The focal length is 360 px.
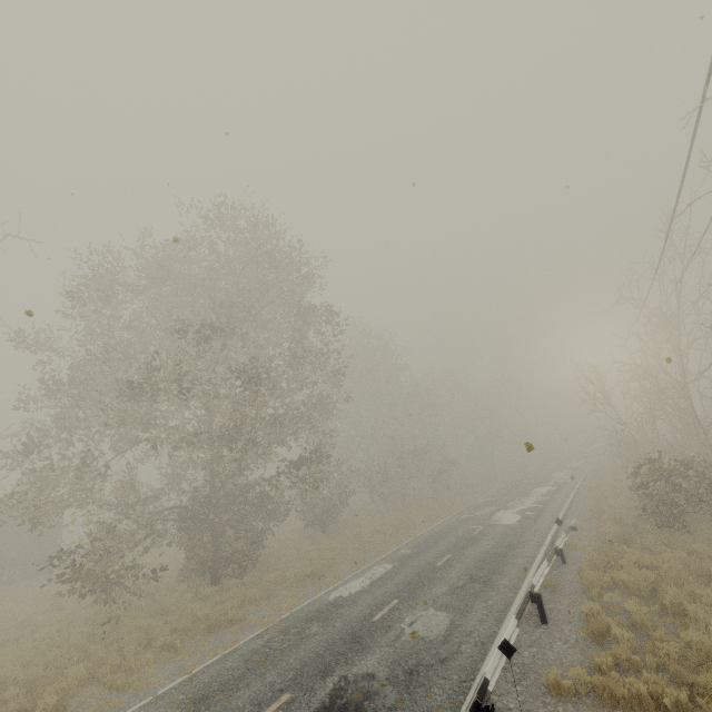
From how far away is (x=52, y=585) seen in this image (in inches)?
866

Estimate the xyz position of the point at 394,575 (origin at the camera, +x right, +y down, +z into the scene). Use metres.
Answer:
(1.55, 8.86, 14.36)

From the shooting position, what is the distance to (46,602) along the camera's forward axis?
17.9 metres

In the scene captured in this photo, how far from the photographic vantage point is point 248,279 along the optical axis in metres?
17.0

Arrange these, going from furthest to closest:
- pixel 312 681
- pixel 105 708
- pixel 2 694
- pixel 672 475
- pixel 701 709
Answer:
pixel 672 475 > pixel 2 694 > pixel 105 708 > pixel 312 681 > pixel 701 709

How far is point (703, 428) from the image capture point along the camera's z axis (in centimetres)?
1864

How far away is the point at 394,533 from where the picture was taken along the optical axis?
22641 mm

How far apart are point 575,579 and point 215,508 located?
1557 centimetres

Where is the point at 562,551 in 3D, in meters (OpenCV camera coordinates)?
(7.88, 7.45, 13.59)

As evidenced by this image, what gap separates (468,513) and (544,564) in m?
13.3

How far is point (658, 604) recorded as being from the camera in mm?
9422

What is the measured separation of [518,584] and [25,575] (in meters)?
32.9

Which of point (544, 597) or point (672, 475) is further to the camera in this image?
point (672, 475)

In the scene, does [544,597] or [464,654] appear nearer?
[464,654]

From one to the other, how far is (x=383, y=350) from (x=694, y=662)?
31.3 metres

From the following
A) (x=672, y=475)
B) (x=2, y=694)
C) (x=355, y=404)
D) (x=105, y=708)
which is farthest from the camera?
(x=355, y=404)

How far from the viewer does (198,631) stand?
41.5ft

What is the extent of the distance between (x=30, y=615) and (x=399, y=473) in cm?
2513

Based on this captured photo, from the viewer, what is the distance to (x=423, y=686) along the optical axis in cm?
744

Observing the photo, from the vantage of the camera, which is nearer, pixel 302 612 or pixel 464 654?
pixel 464 654

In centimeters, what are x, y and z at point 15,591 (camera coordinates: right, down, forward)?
(-2161, 1491, 2256)

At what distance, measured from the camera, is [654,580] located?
11203mm

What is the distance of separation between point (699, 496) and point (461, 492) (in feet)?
72.9
